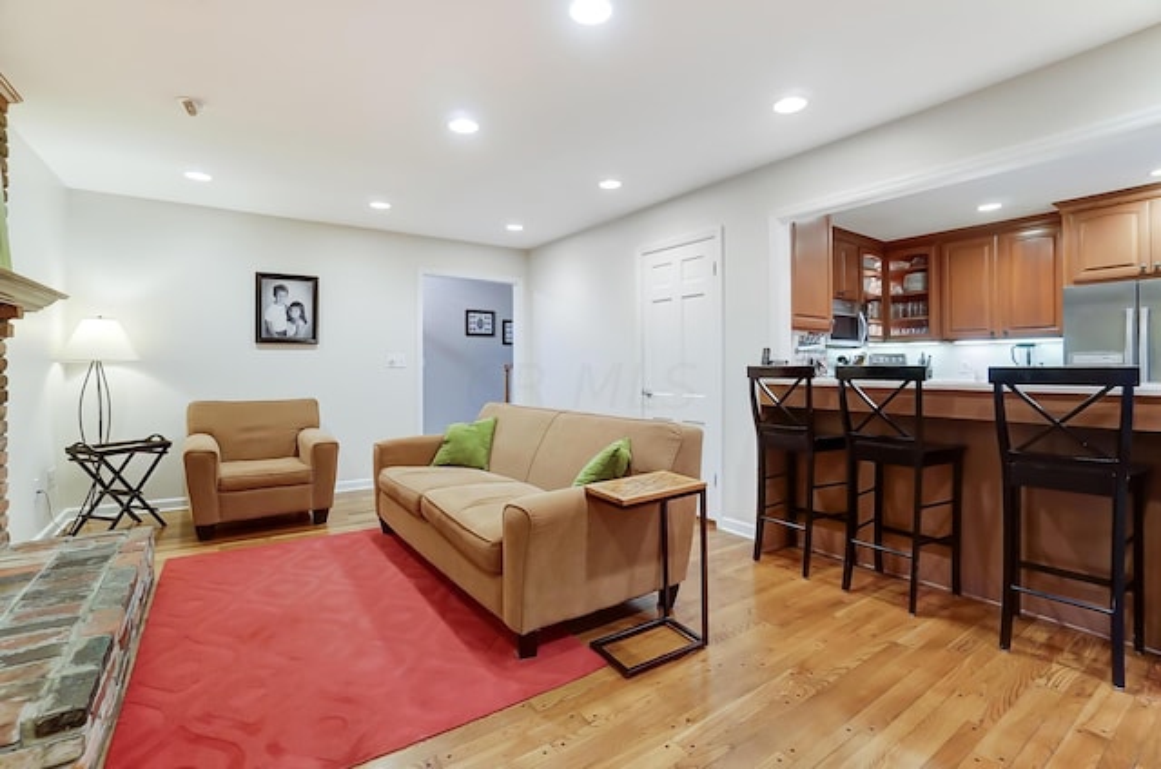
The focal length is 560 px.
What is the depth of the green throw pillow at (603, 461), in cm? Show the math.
Endpoints: (574, 479), (631, 465)
True span ~ 25.7 cm
Apparent span = sqrt((631 - 574)**2 + (479 - 465)**2) = 59 px
Depth = focal length * true span / apparent span = 560 * 25.7 / 59 = 243.9 cm
